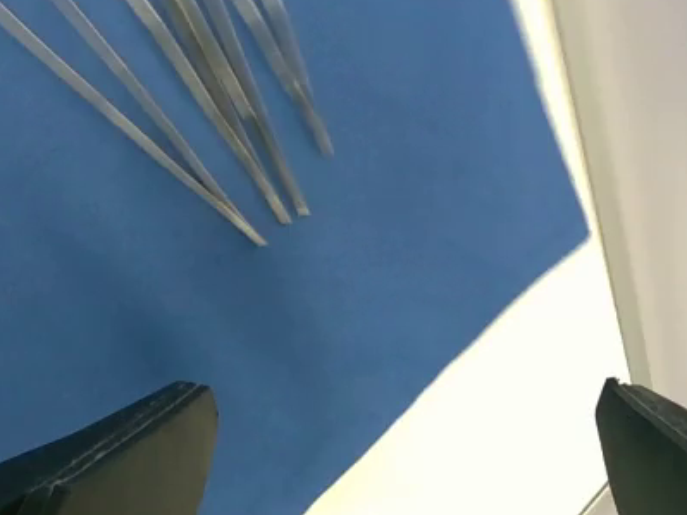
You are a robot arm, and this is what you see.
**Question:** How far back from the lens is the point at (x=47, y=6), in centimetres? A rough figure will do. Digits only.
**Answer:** 21

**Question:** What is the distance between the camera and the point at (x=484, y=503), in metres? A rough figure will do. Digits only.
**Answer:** 0.41

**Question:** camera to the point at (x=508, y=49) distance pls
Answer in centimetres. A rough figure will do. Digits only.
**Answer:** 32

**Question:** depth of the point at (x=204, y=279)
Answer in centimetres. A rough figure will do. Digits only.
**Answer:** 26

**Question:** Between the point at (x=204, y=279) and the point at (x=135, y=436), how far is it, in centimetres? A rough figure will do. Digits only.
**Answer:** 15

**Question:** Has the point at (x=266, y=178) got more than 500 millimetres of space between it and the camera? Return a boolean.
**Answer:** false

